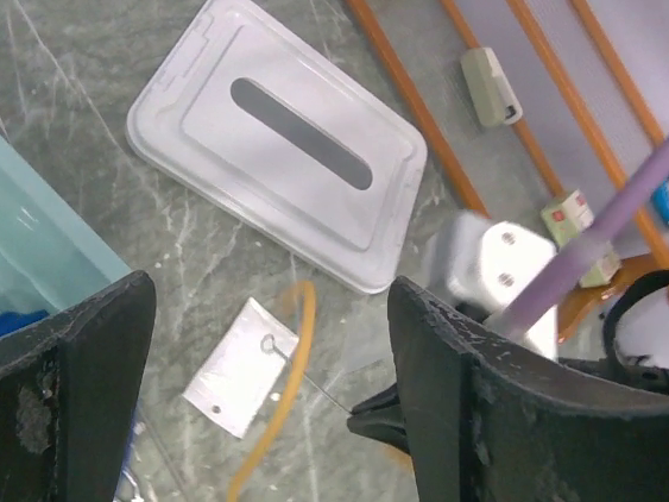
A list sorted from nearest to farthest from the camera puts the tubing at (553, 283) before the small white packet at (231, 386). Is that order correct or wrong?
Answer:
correct
Which would you need a bigger bag to carry, the white lid at (308, 165) or the small white packet at (231, 386)?
Answer:
the white lid
Does dragging the small white packet at (231, 386) leftward take it away from the middle of the image?
Answer:
yes
Suppose the image were accidentally flipped horizontally. Would the white lid at (308, 165) then show up to the left or right of the tubing at (553, 283)?
Answer:
right
If claim one is that the small white packet at (231, 386) is narrower than the white lid at (308, 165) and claim two is that the small white packet at (231, 386) is wider than the white lid at (308, 165), which is accurate, claim two or claim one?
Answer:
claim one
Going sideways from the right border of the picture to the small white packet at (231, 386), would the path cross the tubing at (553, 283)'s horizontal position?
Answer:
yes
